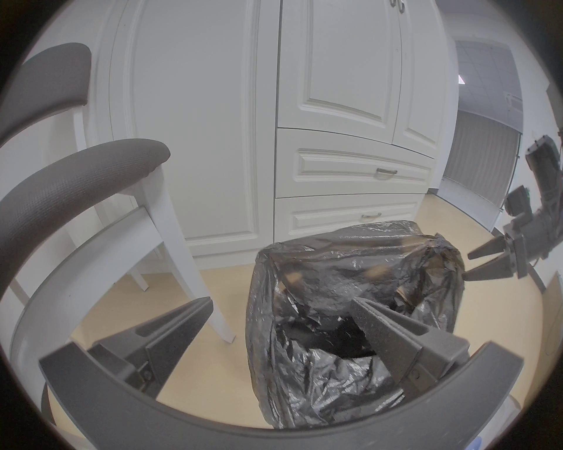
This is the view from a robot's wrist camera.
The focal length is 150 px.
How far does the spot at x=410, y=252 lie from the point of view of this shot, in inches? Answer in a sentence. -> The spot at x=410, y=252 appears at a camera distance of 6.5 inches.
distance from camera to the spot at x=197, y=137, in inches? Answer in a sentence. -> The camera is separated from the spot at x=197, y=137 by 11.1 inches.
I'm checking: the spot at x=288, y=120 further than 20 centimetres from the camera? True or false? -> True
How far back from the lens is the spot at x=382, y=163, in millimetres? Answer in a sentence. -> Relative to the camera, the spot at x=382, y=163 sits at a depth of 434 millimetres.
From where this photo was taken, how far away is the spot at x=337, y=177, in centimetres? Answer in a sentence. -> The spot at x=337, y=177 has a depth from the camera of 42.7 centimetres.
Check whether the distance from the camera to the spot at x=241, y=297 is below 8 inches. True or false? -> False
